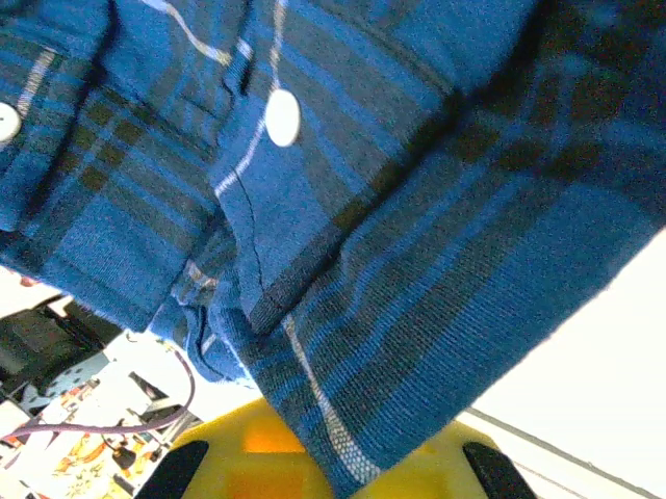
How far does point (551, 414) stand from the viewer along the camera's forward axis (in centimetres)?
18.5

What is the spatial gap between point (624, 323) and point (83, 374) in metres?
0.433

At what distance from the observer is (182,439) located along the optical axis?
0.210 ft

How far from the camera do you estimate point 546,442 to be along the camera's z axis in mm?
202

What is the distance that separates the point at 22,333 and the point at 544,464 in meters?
0.418

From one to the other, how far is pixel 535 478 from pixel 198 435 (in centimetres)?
23.2

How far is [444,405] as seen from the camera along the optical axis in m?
0.062

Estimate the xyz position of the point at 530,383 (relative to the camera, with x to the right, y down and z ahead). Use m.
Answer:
(0.088, 0.059, 0.178)

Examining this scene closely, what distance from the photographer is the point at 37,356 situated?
0.352 metres

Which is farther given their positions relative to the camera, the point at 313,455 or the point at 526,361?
the point at 526,361

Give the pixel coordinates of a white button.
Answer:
[282, 116]

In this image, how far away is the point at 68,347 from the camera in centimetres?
36.7

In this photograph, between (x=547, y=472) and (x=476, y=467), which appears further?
(x=547, y=472)

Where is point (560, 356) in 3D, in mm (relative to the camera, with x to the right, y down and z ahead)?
(89, 41, 157)

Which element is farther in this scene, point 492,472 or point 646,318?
point 646,318

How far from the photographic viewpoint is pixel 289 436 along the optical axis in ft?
0.232

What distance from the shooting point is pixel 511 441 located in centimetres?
21.8
